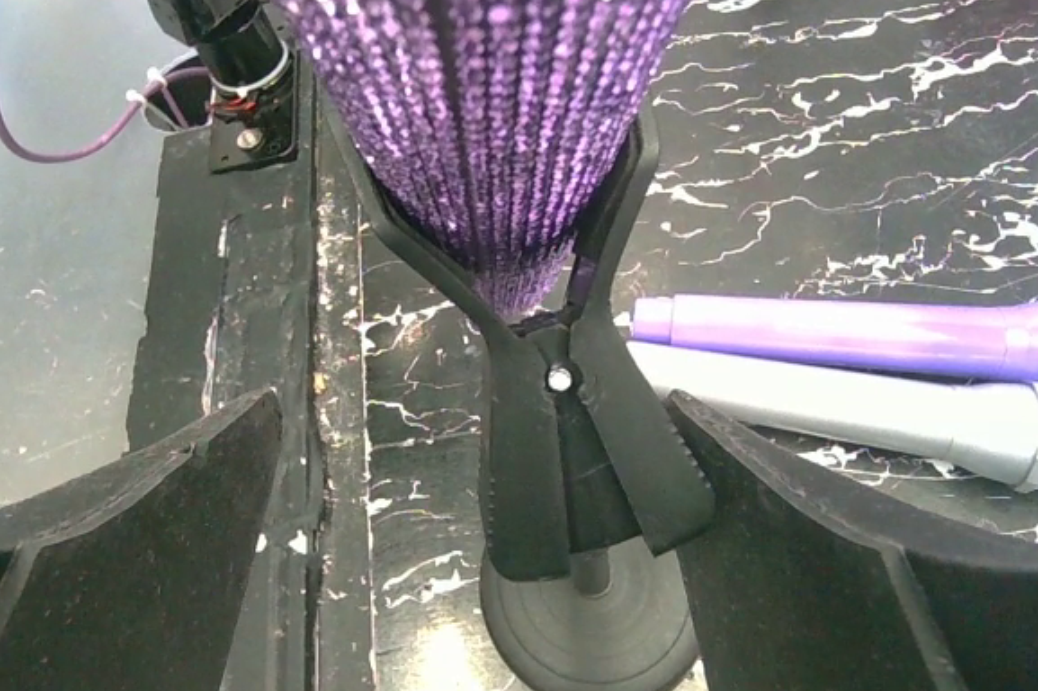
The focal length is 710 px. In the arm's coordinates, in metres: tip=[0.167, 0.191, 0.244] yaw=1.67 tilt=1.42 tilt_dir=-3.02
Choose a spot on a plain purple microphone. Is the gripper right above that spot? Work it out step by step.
Plain purple microphone: at (909, 339)
Where the gripper would land: (465, 408)
Offset right in the image ≈ 0.184 m
Offset up in the image ≈ 0.107 m
Image right, in the arm's axes = (cos(yaw), sin(yaw)) = (cos(1.67), sin(1.67)) = (-0.099, 0.995)
Image up, in the arm's axes = (-sin(yaw), cos(yaw)) = (-0.995, -0.099)
Move = offset right × image right + offset up × image up = 0.184 × (-0.099, 0.995) + 0.107 × (-0.995, -0.099) = (-0.125, 0.172) m
Target = tip + move = (0.167, 0.191) + (-0.125, 0.172) = (0.042, 0.363) m
Length of the move = √((-0.125)² + 0.172²) = 0.213 m
Lined up (within 0.02 m)? 0.213 ≥ 0.02, so no
